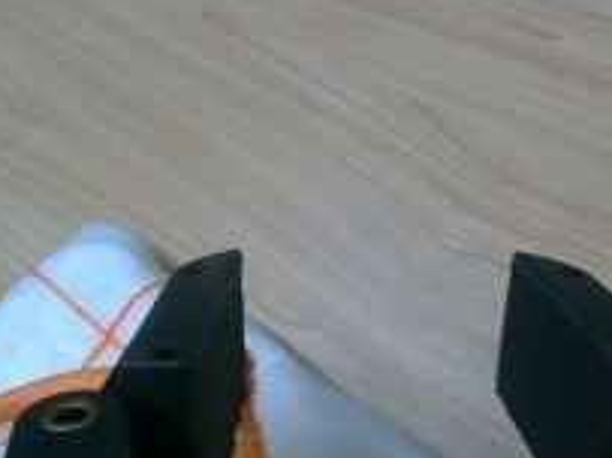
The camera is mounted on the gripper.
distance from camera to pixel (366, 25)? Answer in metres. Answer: 0.278
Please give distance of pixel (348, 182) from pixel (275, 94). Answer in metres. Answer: 0.057
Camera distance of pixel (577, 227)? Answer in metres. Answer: 0.198
